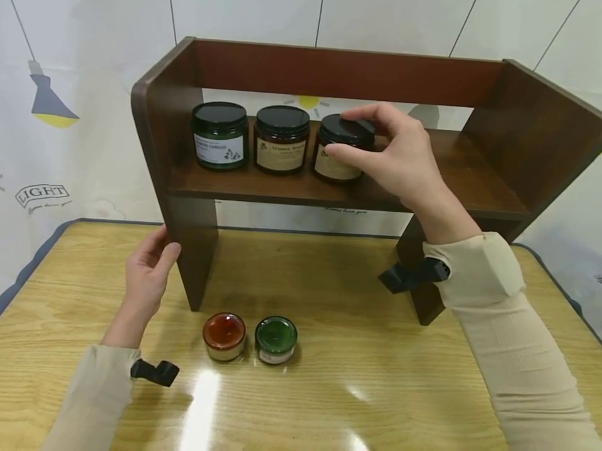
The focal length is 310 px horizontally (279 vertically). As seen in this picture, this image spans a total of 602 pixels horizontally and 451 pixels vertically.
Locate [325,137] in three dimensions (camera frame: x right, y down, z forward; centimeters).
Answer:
(2.5, -10.1, 32.9)

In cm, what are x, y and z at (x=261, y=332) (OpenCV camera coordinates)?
(-5.6, 16.8, 44.0)

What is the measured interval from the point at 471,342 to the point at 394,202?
159 mm

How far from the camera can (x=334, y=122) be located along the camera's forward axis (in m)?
0.34

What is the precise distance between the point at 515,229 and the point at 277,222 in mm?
402

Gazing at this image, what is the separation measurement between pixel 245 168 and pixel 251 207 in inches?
10.90

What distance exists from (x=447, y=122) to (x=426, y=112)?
4.4cm

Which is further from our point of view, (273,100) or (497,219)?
(273,100)

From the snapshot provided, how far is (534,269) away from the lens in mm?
682

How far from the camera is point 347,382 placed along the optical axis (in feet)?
1.54

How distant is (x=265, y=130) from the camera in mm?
326

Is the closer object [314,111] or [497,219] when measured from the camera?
[497,219]

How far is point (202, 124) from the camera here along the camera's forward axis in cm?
31.7

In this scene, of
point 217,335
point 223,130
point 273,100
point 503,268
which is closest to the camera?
point 503,268

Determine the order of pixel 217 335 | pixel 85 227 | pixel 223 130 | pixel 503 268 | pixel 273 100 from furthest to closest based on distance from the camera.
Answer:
pixel 85 227
pixel 273 100
pixel 217 335
pixel 223 130
pixel 503 268

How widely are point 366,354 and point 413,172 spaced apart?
356 mm

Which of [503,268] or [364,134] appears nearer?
[503,268]

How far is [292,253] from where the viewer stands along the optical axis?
0.63 meters

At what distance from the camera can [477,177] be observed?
1.283ft

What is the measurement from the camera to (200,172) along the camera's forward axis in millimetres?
346

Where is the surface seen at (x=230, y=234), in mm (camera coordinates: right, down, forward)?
(-147, 20, 647)

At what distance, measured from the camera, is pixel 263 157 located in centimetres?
33.8

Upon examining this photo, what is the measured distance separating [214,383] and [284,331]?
13.0 cm
